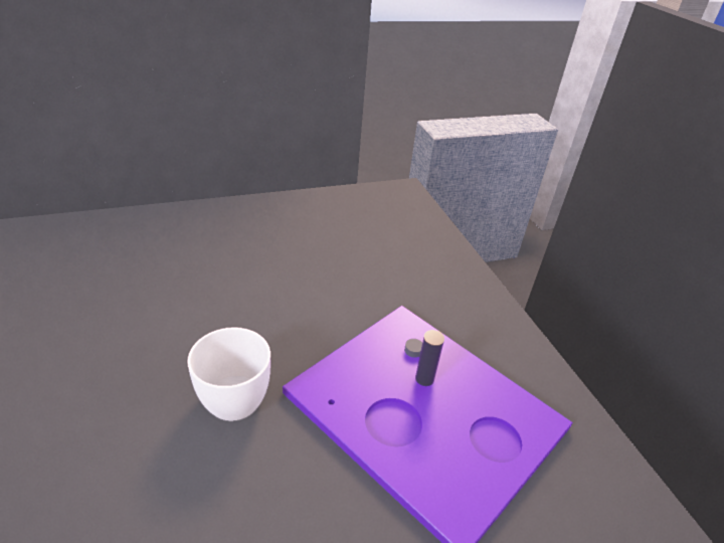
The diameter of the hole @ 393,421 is 0.039m.
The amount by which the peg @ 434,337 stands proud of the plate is 0.044m.
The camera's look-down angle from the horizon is 39°.
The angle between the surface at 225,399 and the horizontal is 87°.
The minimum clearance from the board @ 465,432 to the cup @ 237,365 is 0.012m.
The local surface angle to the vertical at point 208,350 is 3°.
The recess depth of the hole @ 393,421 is 0.004m.
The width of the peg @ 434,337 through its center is 0.014m.
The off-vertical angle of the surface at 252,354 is 7°.
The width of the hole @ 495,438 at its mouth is 0.035m.
